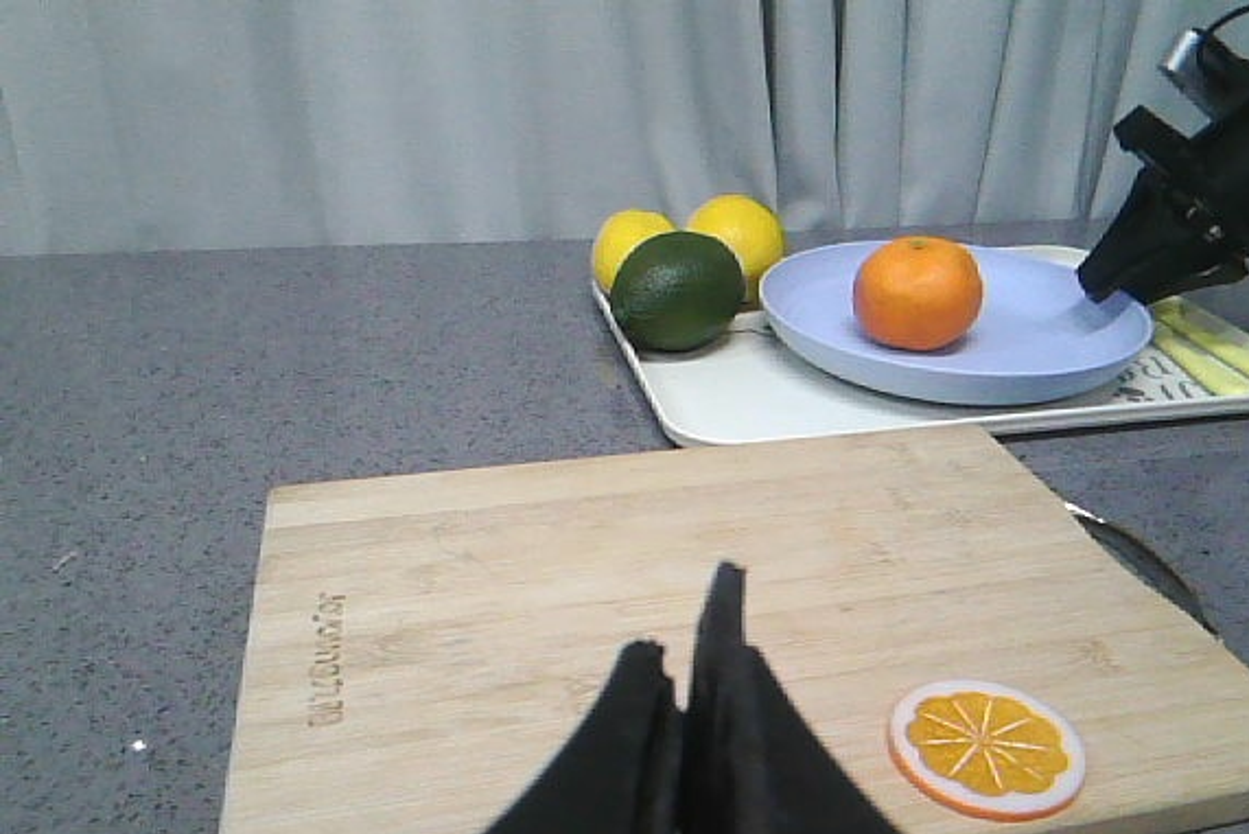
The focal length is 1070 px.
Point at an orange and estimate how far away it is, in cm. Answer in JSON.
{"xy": [915, 294], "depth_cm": 59.4}
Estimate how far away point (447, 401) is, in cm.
57.1
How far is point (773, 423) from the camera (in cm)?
55.9
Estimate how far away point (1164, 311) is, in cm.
70.1
